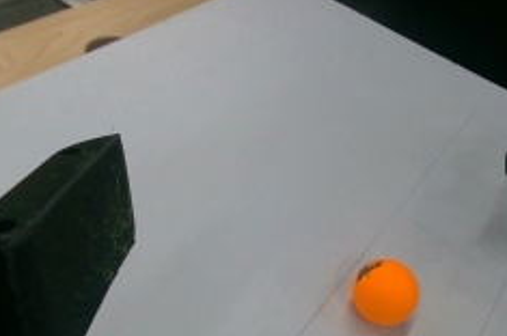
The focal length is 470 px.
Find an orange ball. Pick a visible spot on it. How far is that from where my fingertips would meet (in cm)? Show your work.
Where the fingertips would meet: at (315, 180), depth ≈ 10.8 cm
Orange ball: at (385, 291), depth ≈ 26.9 cm
Forward = object depth - fingertip depth = 26.9 - 10.8 = 16.1 cm
Right of the fingertips ≈ 4.7 cm
Down from the fingertips ≈ 5.7 cm
Straight-line distance = √(forward² + right² + down²) = √(16.1² + 4.7² + 5.7²) = 17.7 cm
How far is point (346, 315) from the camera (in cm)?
29.5
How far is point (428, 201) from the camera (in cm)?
37.5
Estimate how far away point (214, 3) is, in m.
0.515
